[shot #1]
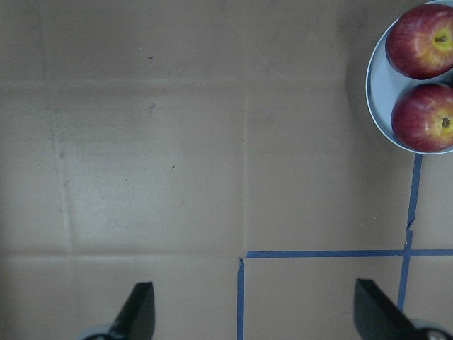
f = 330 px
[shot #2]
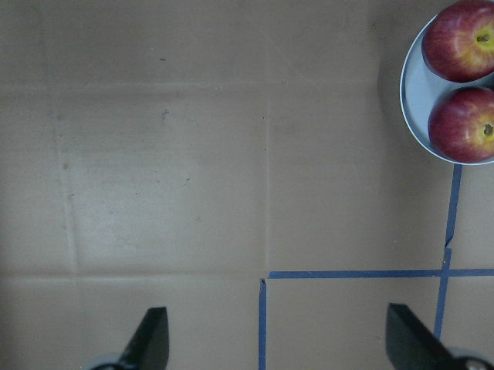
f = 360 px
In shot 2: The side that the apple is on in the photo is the right.
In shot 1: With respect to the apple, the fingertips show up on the left side of the frame.
